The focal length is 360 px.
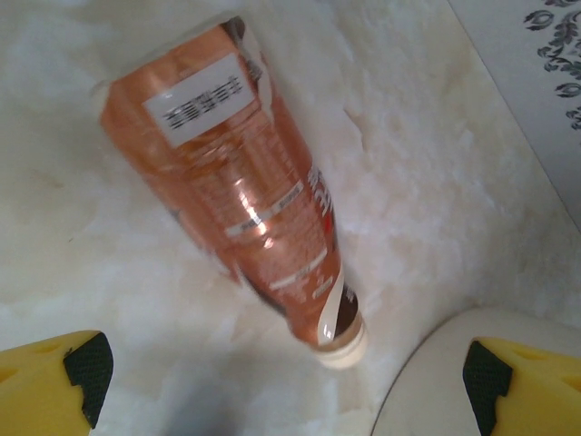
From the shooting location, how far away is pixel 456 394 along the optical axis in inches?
8.29

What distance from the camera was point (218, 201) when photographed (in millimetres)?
109

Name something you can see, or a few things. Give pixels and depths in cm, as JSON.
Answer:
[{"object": "brown-orange labelled bottle", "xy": [245, 191], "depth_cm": 10.9}]

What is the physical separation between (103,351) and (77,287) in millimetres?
61

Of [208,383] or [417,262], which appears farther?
[417,262]

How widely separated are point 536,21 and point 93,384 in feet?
0.951

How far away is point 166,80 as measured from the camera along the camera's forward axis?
90mm

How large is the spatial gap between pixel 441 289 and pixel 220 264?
0.191 meters

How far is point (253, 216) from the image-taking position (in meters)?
0.114

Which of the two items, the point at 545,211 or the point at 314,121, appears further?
the point at 545,211

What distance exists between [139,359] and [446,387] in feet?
0.589

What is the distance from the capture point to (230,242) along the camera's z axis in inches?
4.73

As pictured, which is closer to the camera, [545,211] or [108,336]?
[108,336]

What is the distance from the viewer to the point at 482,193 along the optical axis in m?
0.273

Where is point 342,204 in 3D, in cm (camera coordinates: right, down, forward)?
(3.3, -0.9, 20.4)

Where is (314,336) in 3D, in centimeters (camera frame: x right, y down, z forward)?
(1.4, 5.3, 16.3)

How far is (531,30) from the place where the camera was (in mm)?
222

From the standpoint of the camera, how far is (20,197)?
0.127 meters
